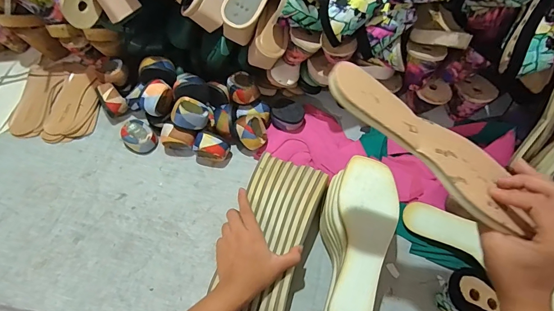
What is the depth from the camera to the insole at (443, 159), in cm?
33.8
